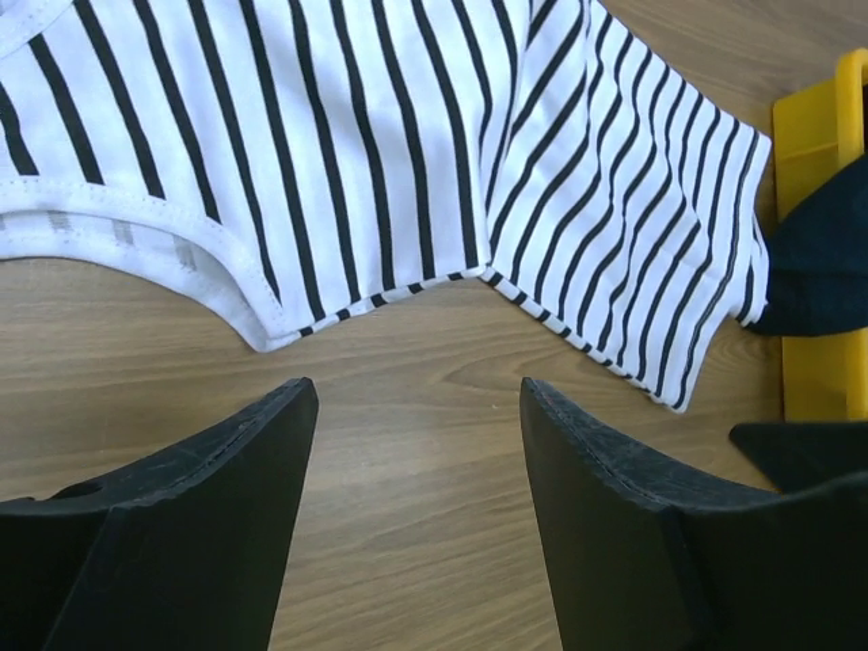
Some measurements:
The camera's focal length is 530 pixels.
Okay, so there's the striped cloth at [300, 163]. Is the dark cloth at [818, 250] closer to the camera than that, or farther?
a. closer b. farther
b. farther
Which side of the frame should the striped cloth at [300, 163] be slid toward to align with the gripper?
a. right b. left
a. right
in this photo, which way does the striped cloth at [300, 163] have to slide to end up at the dark cloth at [818, 250]: right or left?
a. right b. left
a. right
